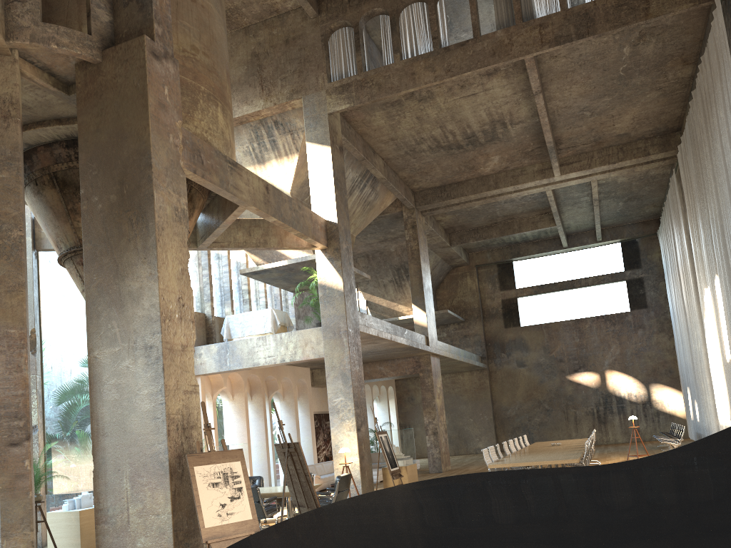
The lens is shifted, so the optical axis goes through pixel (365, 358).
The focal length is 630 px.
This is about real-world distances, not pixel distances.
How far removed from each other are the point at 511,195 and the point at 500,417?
11.6 metres

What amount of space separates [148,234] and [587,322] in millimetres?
24026

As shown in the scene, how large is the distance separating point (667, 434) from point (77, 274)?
18617mm

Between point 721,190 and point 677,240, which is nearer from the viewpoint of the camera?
point 721,190

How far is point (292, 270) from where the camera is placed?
17.4 m

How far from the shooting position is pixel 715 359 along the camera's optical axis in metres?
16.2

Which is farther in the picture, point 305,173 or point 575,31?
point 305,173

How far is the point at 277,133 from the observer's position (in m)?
15.4

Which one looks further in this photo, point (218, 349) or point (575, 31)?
point (218, 349)

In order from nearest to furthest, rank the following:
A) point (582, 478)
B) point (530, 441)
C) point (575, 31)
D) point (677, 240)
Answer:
point (582, 478), point (575, 31), point (677, 240), point (530, 441)

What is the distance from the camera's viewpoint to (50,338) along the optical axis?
5058 cm

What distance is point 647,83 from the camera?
15.4m

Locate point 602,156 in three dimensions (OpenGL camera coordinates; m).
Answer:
(7.17, 6.11, -18.96)

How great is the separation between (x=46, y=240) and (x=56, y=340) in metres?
43.3

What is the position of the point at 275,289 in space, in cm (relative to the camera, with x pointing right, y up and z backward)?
(-293, 228, -2054)

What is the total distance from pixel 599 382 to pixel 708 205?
13822 millimetres

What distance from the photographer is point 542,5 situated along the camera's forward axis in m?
12.9

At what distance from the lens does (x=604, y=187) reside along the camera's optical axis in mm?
22340

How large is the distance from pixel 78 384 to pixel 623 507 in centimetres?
5566

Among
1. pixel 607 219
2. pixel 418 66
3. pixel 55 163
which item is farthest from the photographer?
pixel 607 219

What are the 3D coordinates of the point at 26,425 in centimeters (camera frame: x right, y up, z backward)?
(-373, -73, -689)

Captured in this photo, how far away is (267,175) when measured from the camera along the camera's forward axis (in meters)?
16.1

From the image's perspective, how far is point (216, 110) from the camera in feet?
34.4
